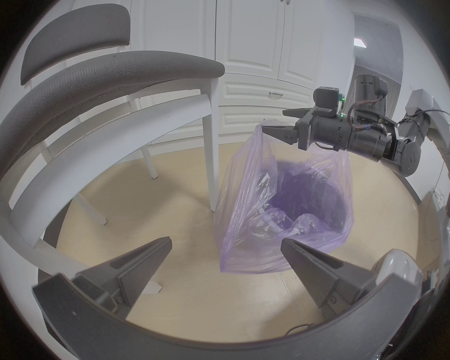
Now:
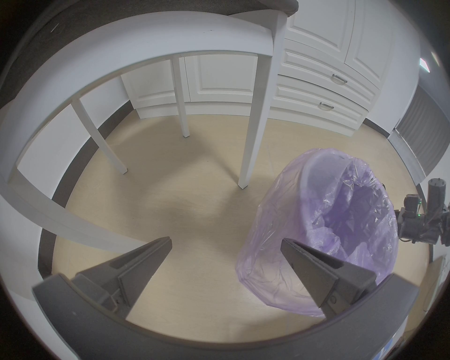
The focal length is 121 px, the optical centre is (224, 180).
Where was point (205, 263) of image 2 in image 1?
[204, 283]
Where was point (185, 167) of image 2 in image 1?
[160, 206]
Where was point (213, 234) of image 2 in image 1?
[202, 256]
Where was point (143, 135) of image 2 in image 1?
[113, 183]
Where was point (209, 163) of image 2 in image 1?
[182, 198]
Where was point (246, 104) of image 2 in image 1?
[200, 137]
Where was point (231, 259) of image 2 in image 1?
[224, 272]
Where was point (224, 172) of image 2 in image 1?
[197, 202]
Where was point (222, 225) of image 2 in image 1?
[207, 247]
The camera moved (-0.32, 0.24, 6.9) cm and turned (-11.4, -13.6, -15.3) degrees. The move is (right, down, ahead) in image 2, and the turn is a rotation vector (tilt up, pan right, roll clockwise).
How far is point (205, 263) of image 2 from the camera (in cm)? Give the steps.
In image 1: (204, 283)
Lens distortion: too large to triangulate
Estimated depth ≈ 27.5 cm
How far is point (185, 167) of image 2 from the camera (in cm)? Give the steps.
In image 1: (160, 206)
Lens distortion: too large to triangulate
Estimated depth ≈ 44.8 cm
